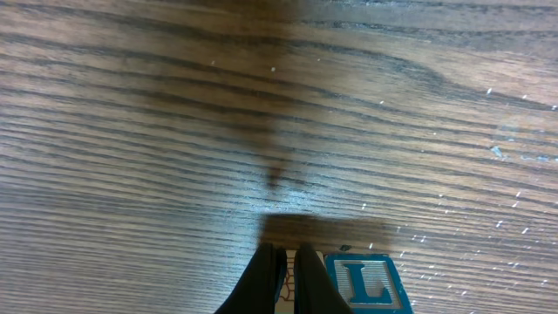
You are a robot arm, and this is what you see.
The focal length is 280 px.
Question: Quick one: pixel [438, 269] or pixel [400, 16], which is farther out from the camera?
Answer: pixel [438, 269]

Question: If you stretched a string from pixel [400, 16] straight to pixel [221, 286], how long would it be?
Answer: 13.6 centimetres

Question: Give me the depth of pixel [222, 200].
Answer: 11.4 centimetres

